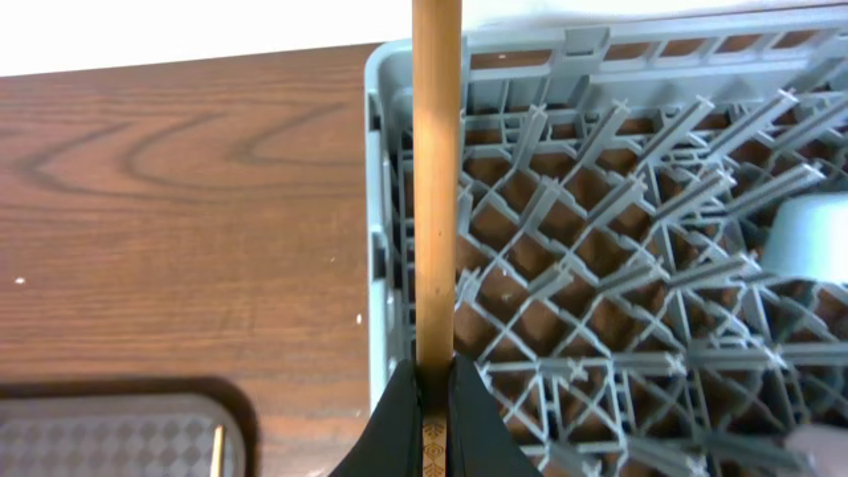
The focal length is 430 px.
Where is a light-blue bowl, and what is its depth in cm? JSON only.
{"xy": [808, 239], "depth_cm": 28.4}
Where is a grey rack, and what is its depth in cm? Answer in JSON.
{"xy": [596, 333], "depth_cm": 31.7}
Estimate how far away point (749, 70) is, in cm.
31.9
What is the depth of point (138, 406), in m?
0.324
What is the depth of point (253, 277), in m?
0.352
